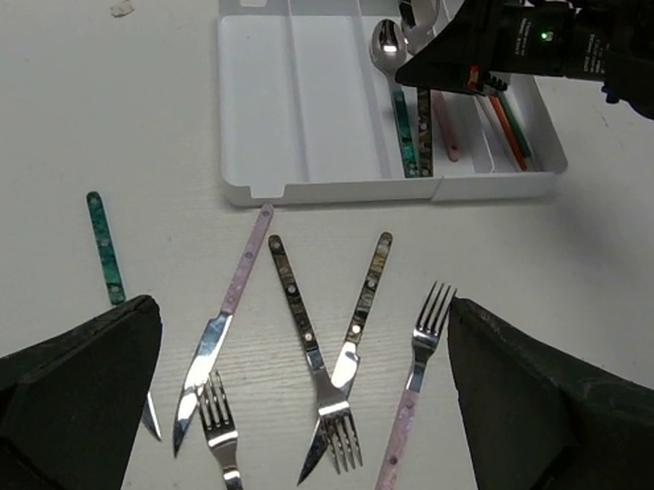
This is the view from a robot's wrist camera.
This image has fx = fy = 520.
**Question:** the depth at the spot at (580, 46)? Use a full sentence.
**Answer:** The spot at (580, 46) has a depth from the camera of 412mm.

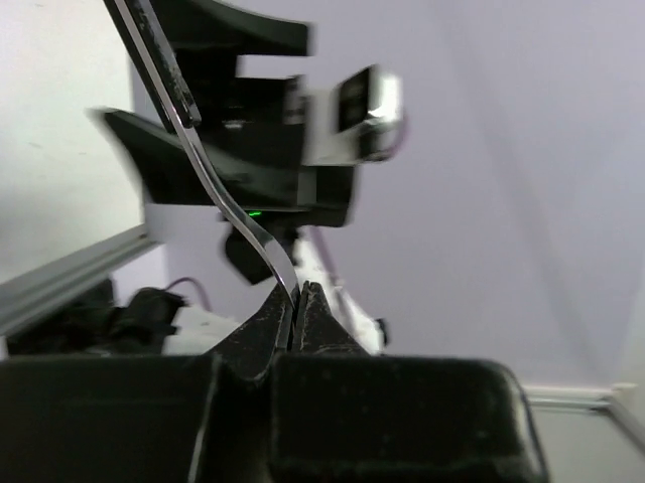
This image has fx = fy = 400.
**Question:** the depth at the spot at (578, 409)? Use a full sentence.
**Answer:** The spot at (578, 409) has a depth from the camera of 800mm.

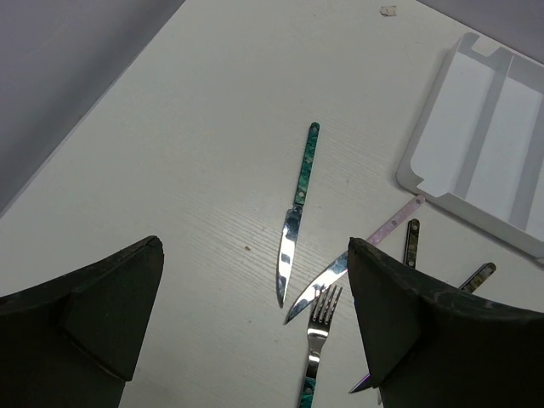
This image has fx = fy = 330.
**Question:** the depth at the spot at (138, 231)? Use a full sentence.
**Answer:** The spot at (138, 231) has a depth from the camera of 372mm.

